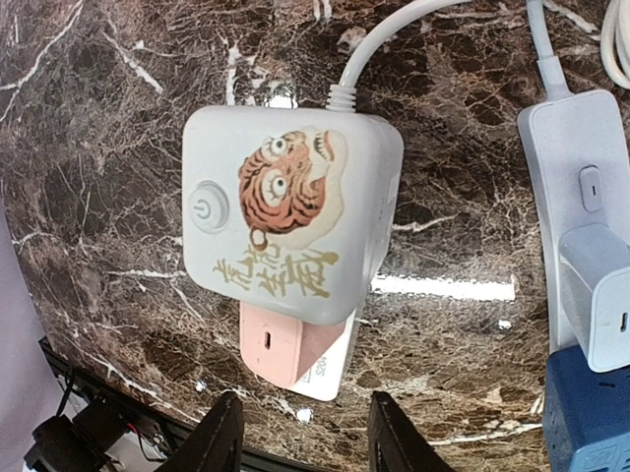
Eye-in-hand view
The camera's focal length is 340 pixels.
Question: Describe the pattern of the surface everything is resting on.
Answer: dark brown marble with pale veins

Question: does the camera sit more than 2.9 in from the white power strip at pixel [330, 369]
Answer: Yes.

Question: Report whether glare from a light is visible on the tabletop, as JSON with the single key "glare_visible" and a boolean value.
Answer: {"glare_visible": true}

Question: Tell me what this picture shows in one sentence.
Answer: A white cube printed with a tiger face and gold characters sits over a pink plug and a white strip on a dark marbled surface, with a white power strip holding white and blue plugs to the right and dark gripper fingertips at the bottom edge.

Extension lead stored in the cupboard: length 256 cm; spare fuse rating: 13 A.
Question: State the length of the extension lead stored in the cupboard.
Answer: 256 cm

